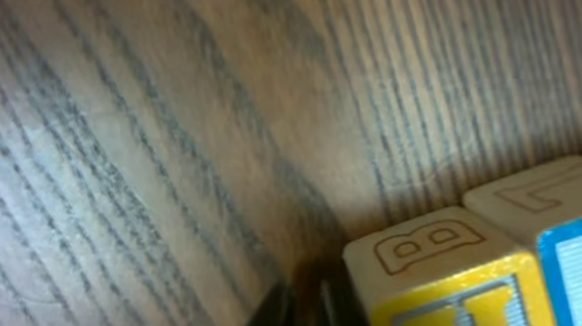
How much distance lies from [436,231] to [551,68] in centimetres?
4.6

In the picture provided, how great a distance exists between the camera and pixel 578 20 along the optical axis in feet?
0.309

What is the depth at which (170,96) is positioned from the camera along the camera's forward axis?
0.315ft

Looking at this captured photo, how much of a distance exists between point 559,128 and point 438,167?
0.030 m

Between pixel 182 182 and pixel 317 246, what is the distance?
0.034 meters

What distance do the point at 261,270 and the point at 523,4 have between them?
8.5 centimetres

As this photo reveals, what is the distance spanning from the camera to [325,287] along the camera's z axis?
0.089m

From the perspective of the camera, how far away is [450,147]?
0.323ft

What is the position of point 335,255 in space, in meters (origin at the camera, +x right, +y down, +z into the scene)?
(0.010, 0.022, 0.102)

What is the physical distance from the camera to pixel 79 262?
0.102 meters

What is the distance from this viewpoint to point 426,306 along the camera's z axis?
7.5cm

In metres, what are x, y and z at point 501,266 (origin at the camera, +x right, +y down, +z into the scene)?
(0.037, 0.018, 0.075)

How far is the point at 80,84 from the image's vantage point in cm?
9.5

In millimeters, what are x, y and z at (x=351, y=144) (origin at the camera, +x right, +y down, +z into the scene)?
(14, -4, 98)

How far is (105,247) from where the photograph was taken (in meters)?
0.101

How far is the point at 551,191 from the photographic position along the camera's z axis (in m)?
0.086

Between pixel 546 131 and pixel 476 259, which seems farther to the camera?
pixel 546 131

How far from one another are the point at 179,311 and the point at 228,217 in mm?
26
